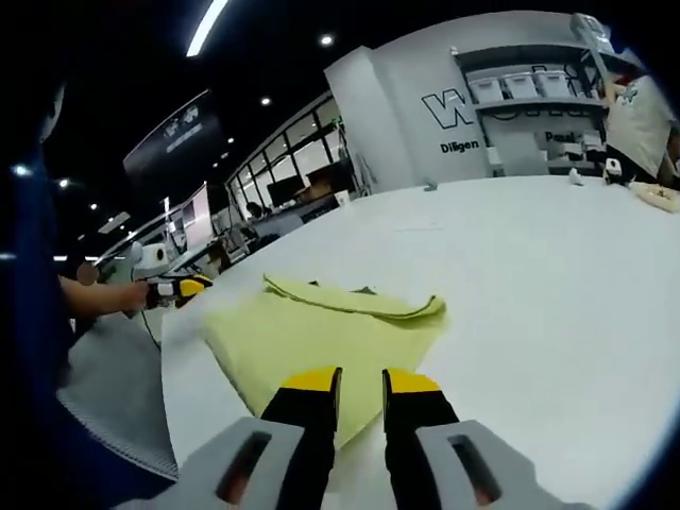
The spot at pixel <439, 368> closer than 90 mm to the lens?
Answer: no
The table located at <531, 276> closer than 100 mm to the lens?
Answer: no
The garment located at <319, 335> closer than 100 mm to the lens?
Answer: no
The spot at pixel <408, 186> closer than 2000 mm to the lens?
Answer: no
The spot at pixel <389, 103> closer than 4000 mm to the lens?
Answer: yes
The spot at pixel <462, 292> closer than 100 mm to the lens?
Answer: no
